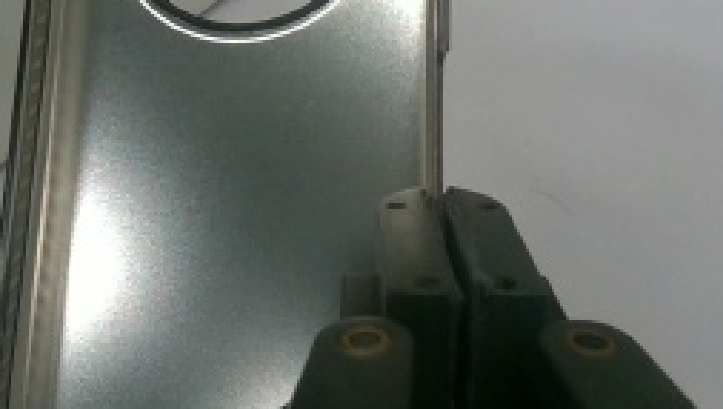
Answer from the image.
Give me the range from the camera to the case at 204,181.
101 mm
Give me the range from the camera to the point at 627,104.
258 mm
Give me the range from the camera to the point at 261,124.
103 mm
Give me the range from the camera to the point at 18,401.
95 mm
